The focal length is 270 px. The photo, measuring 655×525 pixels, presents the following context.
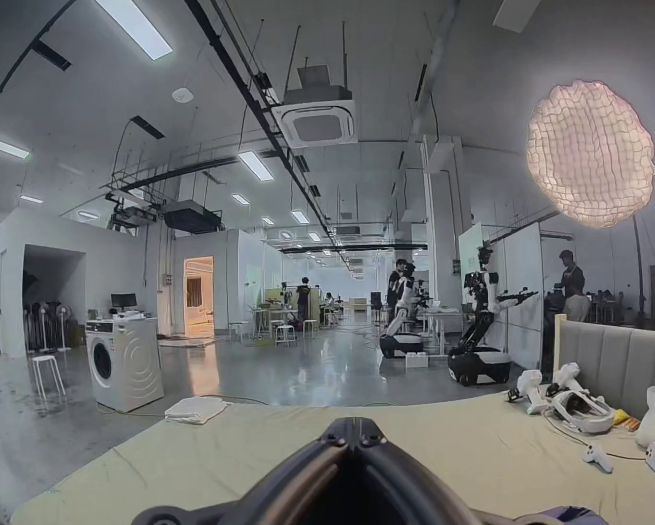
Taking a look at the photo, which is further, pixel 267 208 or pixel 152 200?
pixel 267 208

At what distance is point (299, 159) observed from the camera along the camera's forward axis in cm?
762.9

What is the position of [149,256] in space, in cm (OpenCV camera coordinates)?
(-500.1, -35.1, 672.7)

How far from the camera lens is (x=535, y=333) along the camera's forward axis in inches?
95.42

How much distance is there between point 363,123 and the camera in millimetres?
6021

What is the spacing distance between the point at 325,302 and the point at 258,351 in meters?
2.60

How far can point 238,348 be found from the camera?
5.46 m

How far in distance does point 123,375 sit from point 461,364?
3350 millimetres

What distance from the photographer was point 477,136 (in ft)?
19.41

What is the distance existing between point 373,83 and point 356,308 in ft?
17.66

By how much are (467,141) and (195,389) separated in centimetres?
786.3

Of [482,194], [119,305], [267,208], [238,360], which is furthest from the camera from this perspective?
[267,208]

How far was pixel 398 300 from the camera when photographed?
424.6 cm

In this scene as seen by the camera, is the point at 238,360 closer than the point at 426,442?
No

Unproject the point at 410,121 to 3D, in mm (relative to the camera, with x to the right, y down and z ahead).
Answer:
(1836, -3384, 5751)

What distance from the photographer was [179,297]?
703.8cm

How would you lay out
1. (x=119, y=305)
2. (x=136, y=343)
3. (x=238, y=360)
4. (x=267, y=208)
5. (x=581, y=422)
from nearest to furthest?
(x=581, y=422), (x=136, y=343), (x=238, y=360), (x=119, y=305), (x=267, y=208)

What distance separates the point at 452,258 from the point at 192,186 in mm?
6983

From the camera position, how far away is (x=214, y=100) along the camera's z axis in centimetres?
486.4

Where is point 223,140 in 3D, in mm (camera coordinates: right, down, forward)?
(-2629, -3096, 6219)

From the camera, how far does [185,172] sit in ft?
16.63

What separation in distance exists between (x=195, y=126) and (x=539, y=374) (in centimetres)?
725.9

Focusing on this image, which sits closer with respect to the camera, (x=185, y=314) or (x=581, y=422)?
(x=581, y=422)
